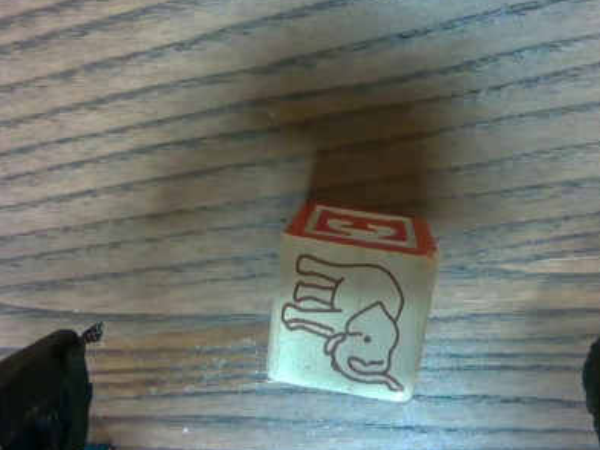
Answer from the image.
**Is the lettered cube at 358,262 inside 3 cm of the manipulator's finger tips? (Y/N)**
Y

